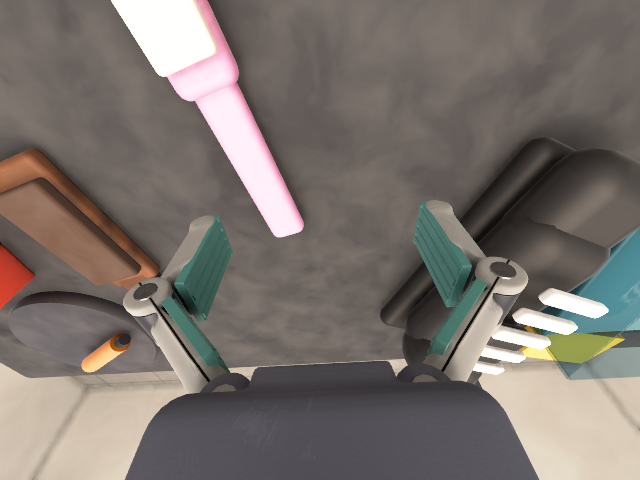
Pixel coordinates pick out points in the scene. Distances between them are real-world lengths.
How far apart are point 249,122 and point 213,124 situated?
28 millimetres

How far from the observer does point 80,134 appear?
226 mm

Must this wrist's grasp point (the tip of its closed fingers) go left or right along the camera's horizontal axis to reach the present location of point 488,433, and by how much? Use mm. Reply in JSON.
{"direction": "right", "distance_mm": 28}

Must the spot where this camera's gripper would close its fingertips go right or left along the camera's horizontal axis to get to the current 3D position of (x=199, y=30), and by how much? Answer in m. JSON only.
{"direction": "left", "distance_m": 0.072}

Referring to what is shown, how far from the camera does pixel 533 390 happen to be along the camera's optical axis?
1.957 meters

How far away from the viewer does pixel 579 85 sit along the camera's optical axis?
0.689 ft

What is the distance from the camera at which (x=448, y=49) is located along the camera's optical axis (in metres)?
0.193

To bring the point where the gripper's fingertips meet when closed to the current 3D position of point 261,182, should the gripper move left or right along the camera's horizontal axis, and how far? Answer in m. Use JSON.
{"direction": "left", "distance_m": 0.053}

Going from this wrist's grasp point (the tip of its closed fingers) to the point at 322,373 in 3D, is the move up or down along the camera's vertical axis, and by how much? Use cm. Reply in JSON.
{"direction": "down", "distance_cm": 3.6}

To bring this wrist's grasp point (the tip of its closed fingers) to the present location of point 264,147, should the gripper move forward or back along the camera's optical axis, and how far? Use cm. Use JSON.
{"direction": "forward", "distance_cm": 8.6}

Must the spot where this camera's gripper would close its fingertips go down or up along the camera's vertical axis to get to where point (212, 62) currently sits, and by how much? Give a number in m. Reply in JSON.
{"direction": "up", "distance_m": 0.110}

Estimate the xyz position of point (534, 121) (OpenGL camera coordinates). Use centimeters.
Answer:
(18.3, 10.1, -22.7)

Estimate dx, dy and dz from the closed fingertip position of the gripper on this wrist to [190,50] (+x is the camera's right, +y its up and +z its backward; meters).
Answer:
(-0.080, 0.110, -0.027)

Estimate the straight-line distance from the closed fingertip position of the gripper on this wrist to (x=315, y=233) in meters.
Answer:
0.163

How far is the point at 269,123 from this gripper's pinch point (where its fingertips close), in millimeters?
133

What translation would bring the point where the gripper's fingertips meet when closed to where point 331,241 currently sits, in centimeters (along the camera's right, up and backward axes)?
(1.3, -0.8, -17.1)

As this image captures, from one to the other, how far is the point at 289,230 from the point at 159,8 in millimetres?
182

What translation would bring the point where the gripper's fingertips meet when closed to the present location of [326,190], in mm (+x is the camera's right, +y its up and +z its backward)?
(6, 43, -129)

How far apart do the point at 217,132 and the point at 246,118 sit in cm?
2.6

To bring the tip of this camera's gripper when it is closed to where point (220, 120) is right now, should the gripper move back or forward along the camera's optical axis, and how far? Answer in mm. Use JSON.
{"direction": "forward", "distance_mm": 68}
